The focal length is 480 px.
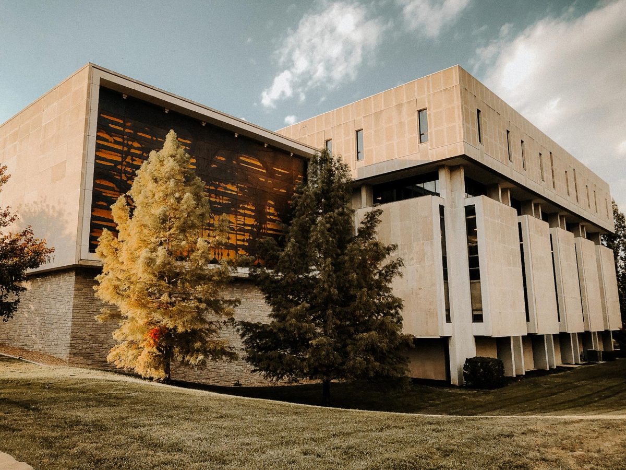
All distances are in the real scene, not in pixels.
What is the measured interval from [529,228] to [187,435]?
2738 cm

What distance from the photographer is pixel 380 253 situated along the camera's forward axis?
17797 mm

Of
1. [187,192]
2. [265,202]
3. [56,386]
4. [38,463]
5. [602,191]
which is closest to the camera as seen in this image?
[38,463]

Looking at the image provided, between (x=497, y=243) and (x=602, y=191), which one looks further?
(x=602, y=191)

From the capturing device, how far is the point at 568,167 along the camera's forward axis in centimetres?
3894

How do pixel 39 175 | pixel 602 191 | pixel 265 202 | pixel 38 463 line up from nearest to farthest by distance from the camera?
pixel 38 463
pixel 39 175
pixel 265 202
pixel 602 191

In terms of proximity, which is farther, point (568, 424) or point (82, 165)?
point (82, 165)

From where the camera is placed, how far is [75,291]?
59.4 ft

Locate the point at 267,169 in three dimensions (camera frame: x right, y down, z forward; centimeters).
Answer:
(-252, -361, 2622)

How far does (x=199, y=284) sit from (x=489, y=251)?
16.3 meters

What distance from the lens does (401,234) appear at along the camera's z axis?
26312mm

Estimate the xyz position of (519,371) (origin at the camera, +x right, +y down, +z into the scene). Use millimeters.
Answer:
(11860, 7792, 27250)

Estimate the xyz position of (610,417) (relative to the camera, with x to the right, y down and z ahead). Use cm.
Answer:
(728, 446, 1162)

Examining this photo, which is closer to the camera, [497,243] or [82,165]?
[82,165]

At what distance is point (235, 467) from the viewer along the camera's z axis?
639cm

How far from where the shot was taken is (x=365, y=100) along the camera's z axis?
29641 mm

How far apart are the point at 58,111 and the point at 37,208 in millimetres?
4311

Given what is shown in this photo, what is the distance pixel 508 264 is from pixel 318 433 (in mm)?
21625

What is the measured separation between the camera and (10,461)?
6016 millimetres

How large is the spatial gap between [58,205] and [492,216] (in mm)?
21540

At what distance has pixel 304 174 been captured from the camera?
94.7 ft

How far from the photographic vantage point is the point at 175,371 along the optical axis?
787 inches

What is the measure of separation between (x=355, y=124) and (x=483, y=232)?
10.5 metres
